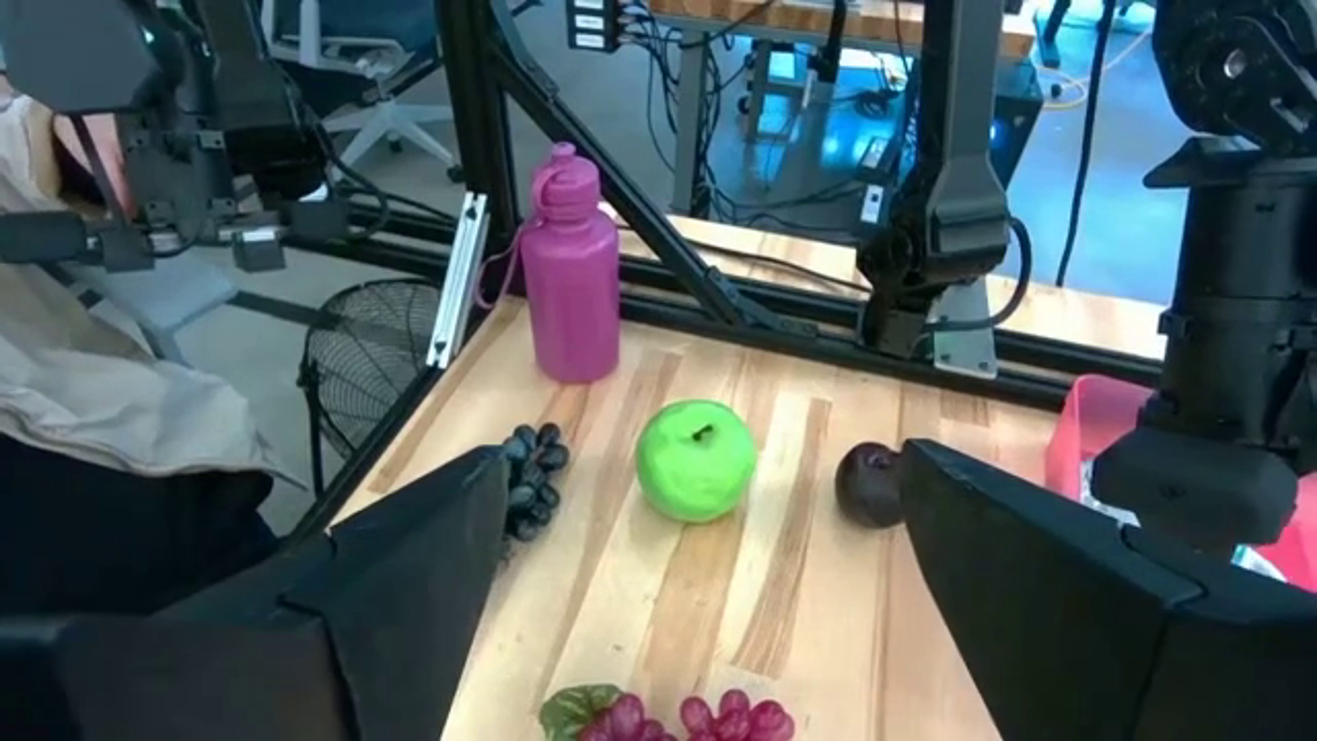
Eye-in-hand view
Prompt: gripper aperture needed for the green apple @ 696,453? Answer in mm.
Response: 78

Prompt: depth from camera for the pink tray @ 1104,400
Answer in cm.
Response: 48.9

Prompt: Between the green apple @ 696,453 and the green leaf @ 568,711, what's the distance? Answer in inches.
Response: 6.5

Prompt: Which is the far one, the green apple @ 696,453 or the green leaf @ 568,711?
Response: green apple

